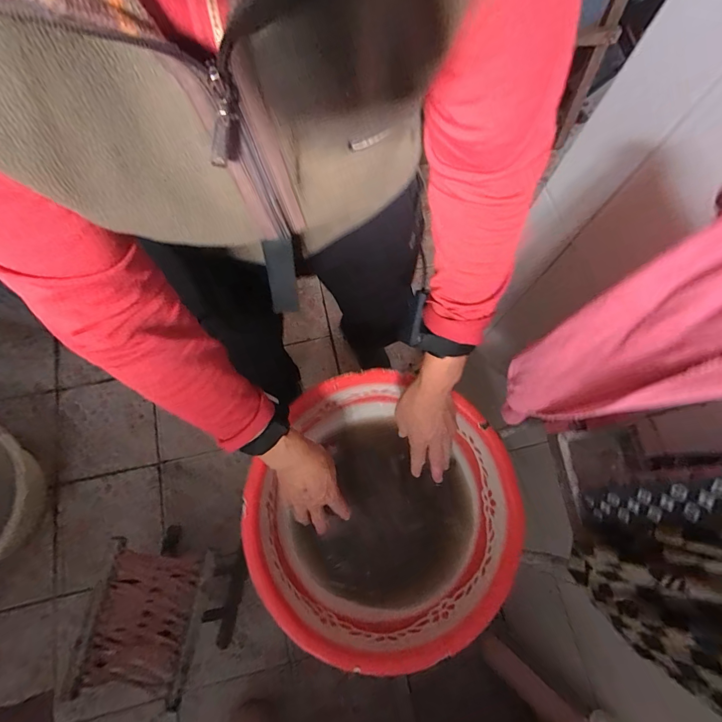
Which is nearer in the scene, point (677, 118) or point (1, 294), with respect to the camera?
point (677, 118)

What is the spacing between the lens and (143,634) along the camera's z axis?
809 millimetres

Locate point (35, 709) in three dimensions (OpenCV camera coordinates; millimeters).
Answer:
(-873, 936, 1032)

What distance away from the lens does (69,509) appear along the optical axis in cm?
110.5

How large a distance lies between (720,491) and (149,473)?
129.2 cm

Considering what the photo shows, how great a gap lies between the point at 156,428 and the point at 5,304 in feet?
1.82

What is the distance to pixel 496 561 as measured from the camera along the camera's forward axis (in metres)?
0.55

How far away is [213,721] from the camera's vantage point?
1067mm

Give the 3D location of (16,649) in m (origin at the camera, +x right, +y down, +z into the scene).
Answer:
(-0.963, 0.805, 1.075)

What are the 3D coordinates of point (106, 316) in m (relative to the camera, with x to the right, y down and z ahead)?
(-0.185, -0.032, 0.279)

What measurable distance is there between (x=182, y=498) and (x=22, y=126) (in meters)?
1.17

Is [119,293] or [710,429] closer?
[119,293]

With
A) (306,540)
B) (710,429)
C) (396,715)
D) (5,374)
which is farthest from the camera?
(5,374)

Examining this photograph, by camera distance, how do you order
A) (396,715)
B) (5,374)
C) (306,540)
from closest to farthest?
(306,540)
(396,715)
(5,374)

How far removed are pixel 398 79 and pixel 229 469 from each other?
112.9 centimetres

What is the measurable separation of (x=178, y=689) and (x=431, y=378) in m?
0.82

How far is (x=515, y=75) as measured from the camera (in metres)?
0.23

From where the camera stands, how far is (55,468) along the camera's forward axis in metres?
1.15

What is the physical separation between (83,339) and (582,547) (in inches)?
18.08

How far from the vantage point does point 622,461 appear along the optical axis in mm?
436

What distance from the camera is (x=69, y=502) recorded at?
3.659ft

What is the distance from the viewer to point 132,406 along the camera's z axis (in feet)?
4.00

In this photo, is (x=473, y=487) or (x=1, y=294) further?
(x=1, y=294)
